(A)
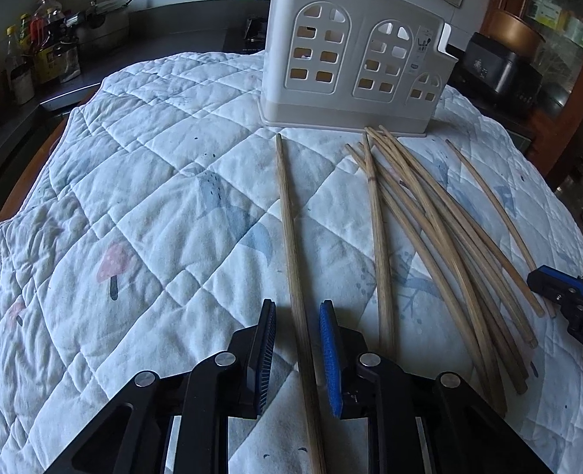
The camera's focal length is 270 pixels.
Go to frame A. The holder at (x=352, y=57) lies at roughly 18 cm from the camera.
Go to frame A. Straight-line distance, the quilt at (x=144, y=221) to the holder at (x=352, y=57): 20 cm.
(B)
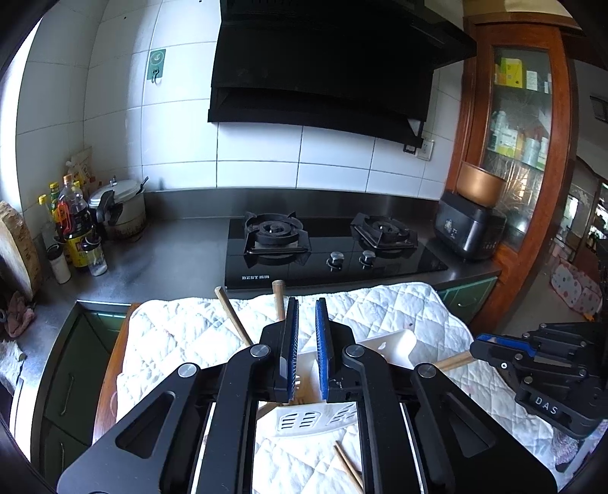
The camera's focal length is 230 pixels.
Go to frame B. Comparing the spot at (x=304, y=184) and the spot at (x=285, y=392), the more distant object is the spot at (x=304, y=184).
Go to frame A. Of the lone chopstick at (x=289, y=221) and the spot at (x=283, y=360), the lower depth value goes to the spot at (x=283, y=360).
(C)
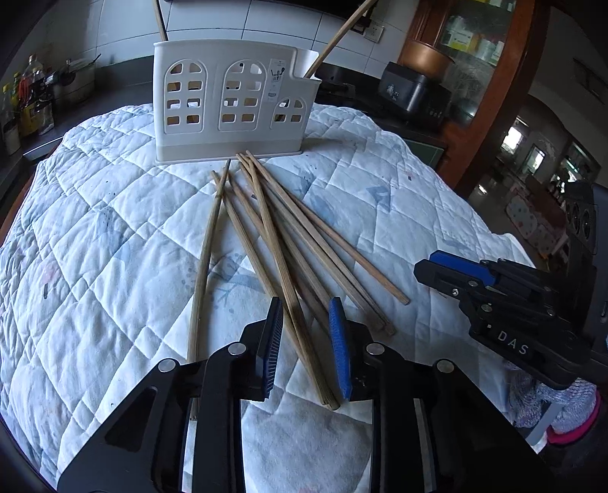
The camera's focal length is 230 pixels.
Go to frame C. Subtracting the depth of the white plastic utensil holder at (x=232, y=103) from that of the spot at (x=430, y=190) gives 13 cm.
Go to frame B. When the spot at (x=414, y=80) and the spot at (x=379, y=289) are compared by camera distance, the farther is the spot at (x=414, y=80).
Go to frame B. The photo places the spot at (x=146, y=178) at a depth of 72 cm.
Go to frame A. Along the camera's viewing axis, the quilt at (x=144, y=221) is 15 cm out.
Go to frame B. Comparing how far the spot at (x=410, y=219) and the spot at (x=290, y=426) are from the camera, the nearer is the spot at (x=290, y=426).
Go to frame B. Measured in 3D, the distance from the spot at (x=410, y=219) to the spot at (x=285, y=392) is 119 cm.
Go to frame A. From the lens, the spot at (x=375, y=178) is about 19 cm away.
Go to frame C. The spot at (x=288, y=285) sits 15 cm from the camera.
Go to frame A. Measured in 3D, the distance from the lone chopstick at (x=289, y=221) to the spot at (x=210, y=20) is 94 cm.
